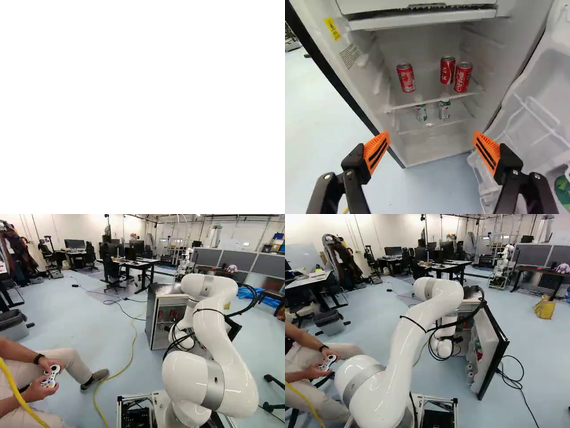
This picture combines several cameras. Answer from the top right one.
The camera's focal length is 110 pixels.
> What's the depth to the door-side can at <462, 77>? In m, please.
around 0.379 m
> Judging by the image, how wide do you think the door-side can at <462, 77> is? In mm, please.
around 53 mm
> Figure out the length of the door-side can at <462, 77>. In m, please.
around 0.109 m
